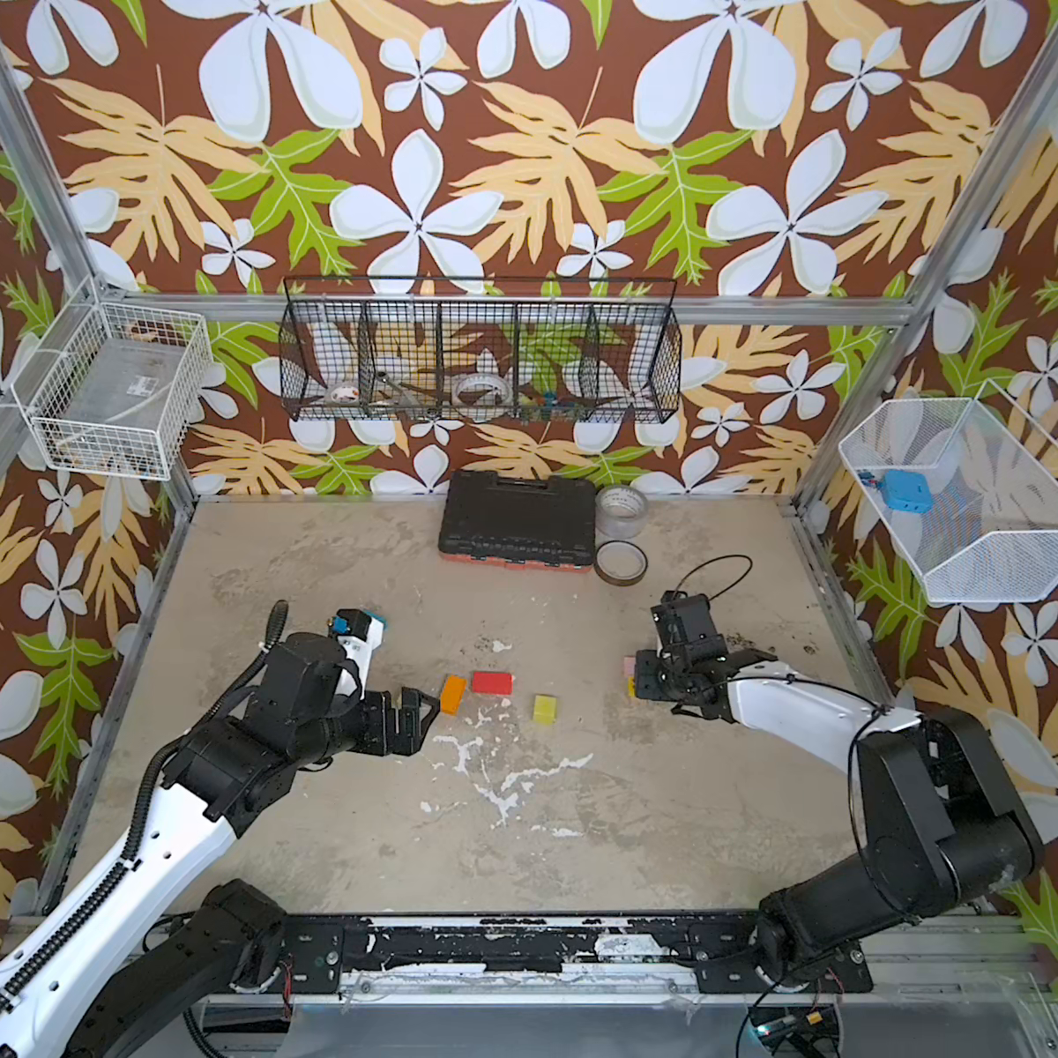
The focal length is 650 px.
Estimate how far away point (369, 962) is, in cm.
75.8
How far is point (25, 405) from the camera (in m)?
0.75
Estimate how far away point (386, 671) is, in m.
1.00
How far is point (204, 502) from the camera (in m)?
1.25
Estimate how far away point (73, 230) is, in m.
0.86
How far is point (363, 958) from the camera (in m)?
0.76
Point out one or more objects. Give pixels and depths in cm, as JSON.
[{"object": "clear glass jar", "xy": [619, 510], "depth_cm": 120.2}, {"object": "brown tape roll", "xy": [617, 562], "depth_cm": 112.0}, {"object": "white mesh corner basket", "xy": [982, 510], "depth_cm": 83.1}, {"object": "white wire basket", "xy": [114, 387], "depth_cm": 87.7}, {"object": "white tape roll in basket", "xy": [473, 387], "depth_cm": 99.8}, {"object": "black wire basket", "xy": [387, 347], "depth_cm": 99.1}]
